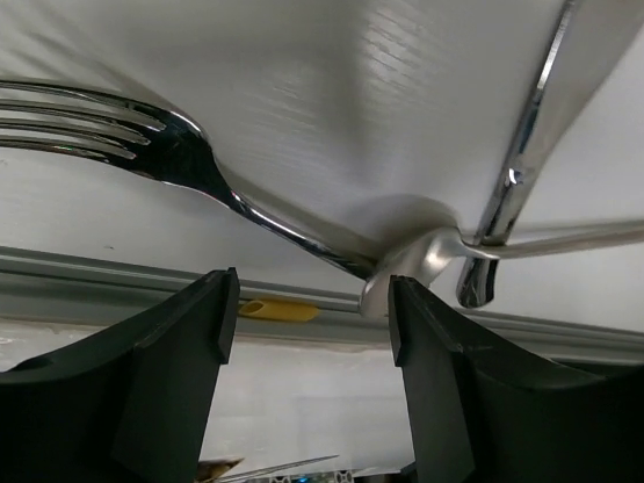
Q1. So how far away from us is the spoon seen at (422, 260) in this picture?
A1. 7.0 inches.

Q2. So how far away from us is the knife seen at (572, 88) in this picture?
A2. 5.1 inches.

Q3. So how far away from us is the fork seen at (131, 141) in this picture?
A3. 4.8 inches.

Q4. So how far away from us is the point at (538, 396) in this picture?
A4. 1.8 inches.

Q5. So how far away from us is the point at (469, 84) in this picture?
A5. 4.8 inches.

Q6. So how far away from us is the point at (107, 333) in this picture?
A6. 3.7 inches.

